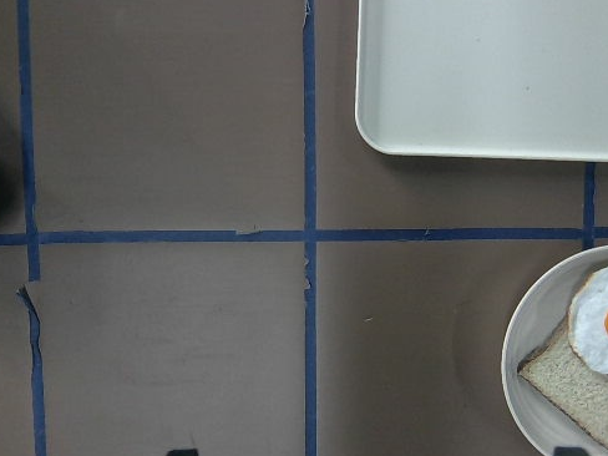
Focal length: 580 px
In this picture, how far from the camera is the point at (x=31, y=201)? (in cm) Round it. Around 51 cm.
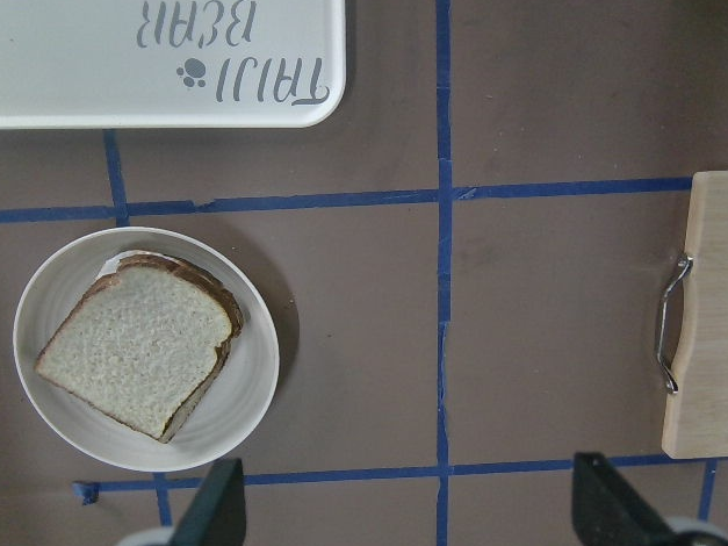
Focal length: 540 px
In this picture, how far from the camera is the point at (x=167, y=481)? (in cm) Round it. Around 47 cm.
